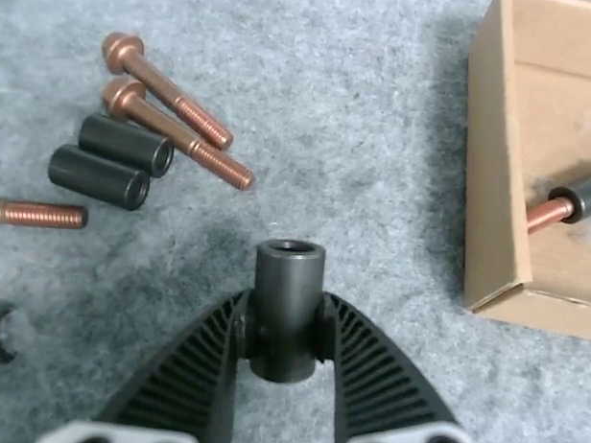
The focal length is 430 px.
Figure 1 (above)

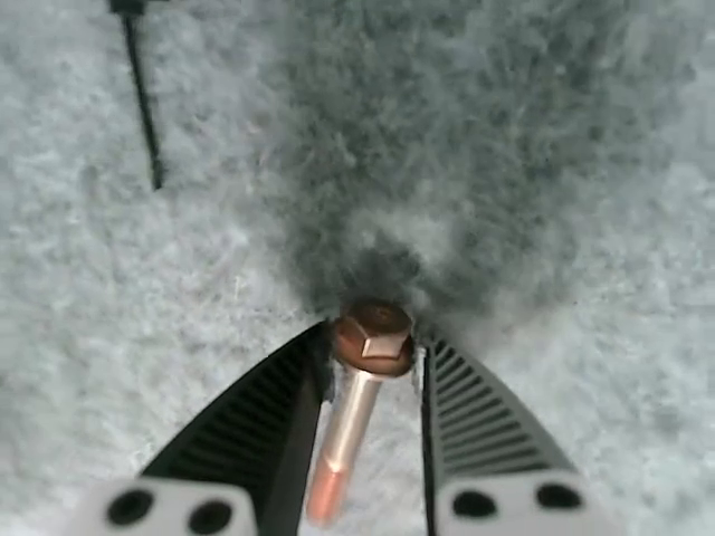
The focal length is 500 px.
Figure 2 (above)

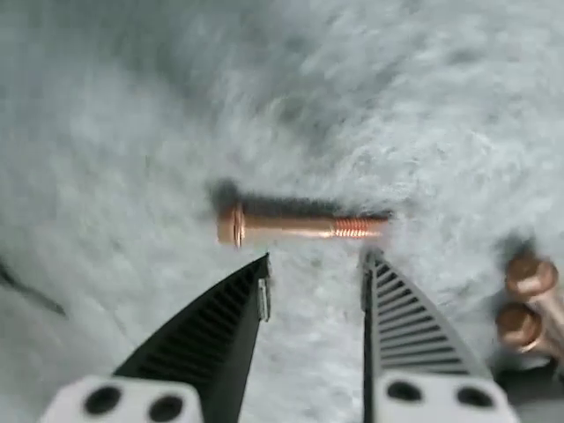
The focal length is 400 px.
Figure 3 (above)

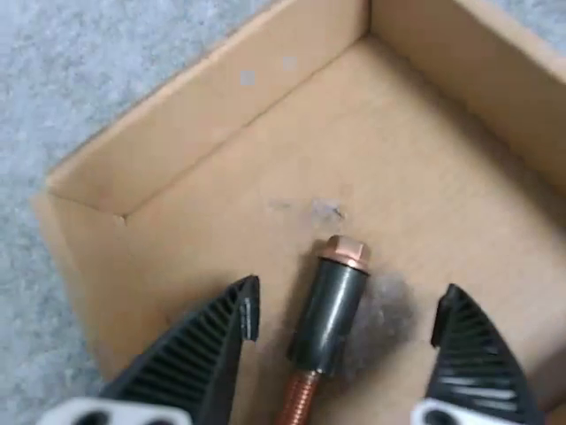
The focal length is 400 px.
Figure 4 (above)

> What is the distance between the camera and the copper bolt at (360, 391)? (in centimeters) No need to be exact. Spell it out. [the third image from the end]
Twelve centimetres.
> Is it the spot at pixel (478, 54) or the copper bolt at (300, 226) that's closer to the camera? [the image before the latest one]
The spot at pixel (478, 54).
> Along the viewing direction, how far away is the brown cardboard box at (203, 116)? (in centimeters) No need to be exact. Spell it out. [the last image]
Fifteen centimetres.
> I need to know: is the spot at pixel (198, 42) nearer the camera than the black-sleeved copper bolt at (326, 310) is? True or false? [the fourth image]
False.
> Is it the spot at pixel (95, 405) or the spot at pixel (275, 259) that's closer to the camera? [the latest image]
The spot at pixel (95, 405).
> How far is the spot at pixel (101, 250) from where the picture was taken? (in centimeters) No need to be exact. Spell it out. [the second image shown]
Eleven centimetres.
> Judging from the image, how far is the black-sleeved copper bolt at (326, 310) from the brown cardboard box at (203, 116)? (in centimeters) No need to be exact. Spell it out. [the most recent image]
Nine centimetres.
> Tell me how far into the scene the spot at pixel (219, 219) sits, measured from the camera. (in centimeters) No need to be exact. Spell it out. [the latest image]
Sixteen centimetres.
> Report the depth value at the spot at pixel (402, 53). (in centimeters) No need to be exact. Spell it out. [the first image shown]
Twenty-three centimetres.
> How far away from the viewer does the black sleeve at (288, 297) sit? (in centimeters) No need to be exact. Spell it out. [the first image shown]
Twelve centimetres.
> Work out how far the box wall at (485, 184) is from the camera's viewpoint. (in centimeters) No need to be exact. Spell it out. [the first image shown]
Seventeen centimetres.
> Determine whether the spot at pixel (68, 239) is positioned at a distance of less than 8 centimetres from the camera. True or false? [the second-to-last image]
False.
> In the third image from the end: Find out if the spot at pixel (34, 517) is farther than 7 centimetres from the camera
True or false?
True.
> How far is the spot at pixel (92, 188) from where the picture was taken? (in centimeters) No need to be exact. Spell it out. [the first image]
Seventeen centimetres.
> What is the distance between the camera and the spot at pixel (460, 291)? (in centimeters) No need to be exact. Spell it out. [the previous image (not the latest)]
Nineteen centimetres.
